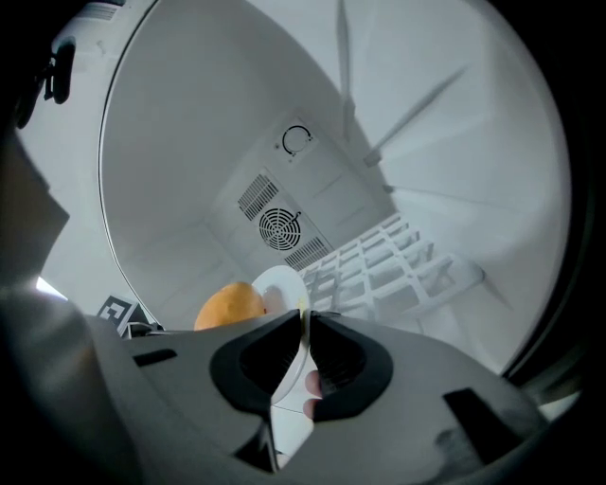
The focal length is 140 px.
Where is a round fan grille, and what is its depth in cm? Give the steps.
Location: (278, 226)
Edges: (280, 208), (280, 250)
Span in pixels = 250 - 208 = 42 px
Physical span ~ 7.8 cm
Depth = focal length * physical span / span in pixels = 140 * 7.8 / 42 = 26.0 cm
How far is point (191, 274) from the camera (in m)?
0.243
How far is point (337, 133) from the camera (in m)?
0.158
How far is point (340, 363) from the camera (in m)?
0.067
